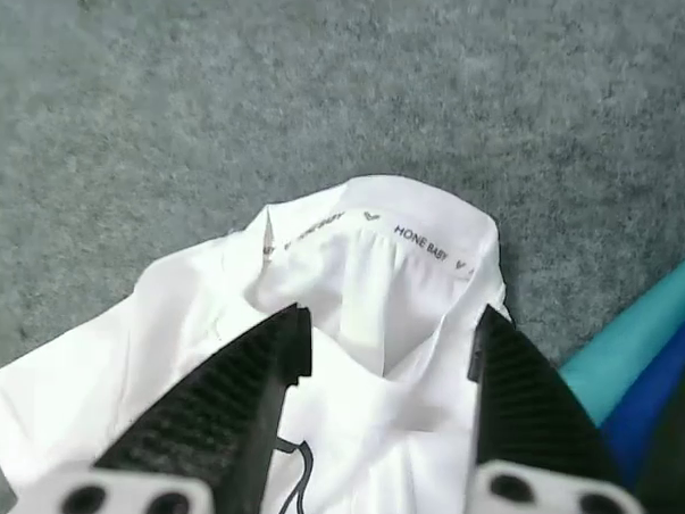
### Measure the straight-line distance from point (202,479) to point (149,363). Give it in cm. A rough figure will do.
18

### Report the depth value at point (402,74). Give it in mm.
239

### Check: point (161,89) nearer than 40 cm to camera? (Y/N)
Y

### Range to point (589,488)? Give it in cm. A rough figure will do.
8

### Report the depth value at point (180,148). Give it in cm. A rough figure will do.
25

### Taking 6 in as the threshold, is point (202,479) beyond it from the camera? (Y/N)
N

